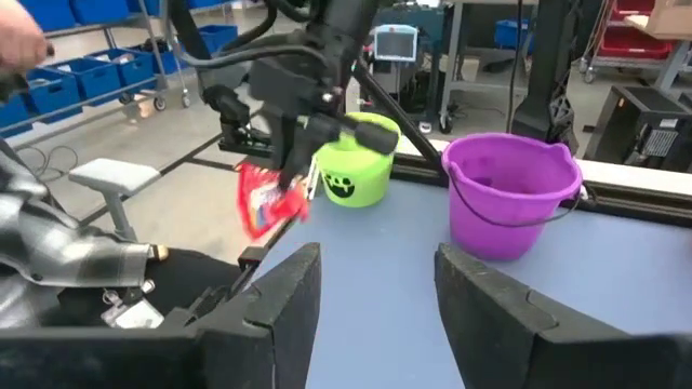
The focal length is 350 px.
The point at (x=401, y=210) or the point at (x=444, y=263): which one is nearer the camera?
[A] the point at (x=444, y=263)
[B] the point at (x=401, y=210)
A
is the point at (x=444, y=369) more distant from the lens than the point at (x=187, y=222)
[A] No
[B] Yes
A
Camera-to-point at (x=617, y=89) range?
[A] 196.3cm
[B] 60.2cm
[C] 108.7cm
A
